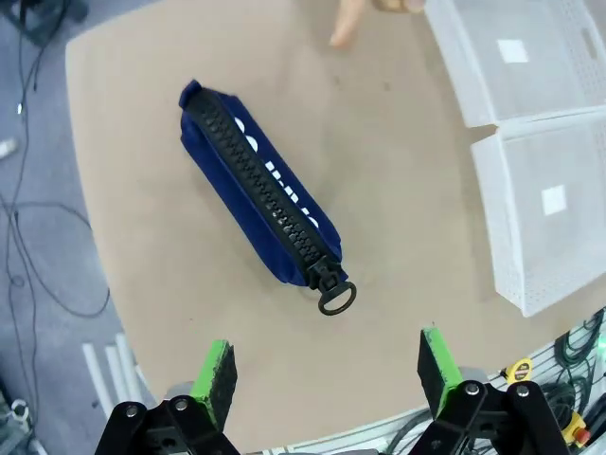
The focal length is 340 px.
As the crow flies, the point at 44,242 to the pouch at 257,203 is 139.9 centimeters.
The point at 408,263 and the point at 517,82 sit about 29.4 centimeters from each other.
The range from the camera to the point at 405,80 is 36.3 centimeters.
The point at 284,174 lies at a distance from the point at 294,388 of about 25.1 centimeters.
